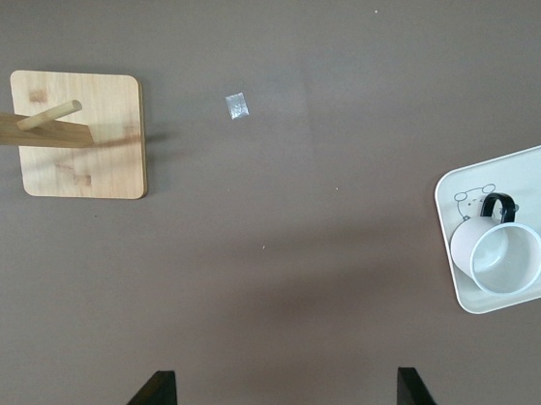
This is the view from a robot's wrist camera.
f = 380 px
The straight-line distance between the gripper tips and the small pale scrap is 0.414 meters.
